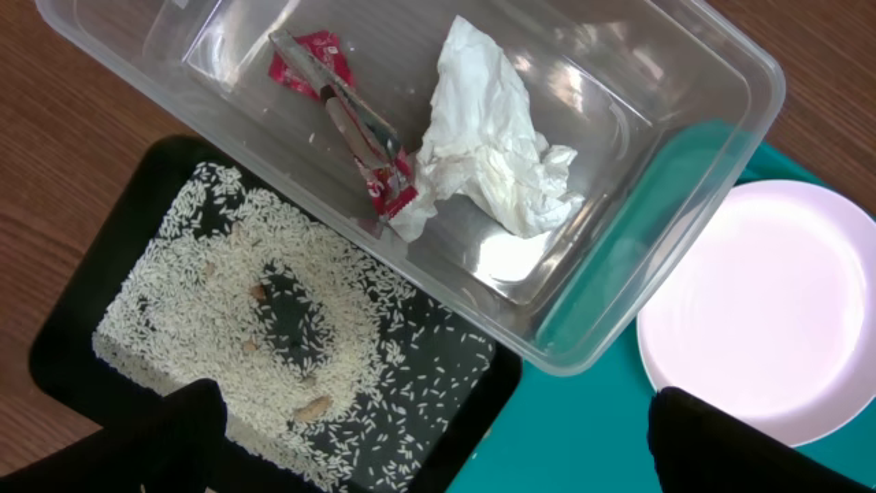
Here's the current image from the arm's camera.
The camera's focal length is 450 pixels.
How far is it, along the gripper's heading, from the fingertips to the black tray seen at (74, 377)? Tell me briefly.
15.6 cm along the approach axis.
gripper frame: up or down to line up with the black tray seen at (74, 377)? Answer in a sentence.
You'd move down.
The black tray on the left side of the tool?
yes
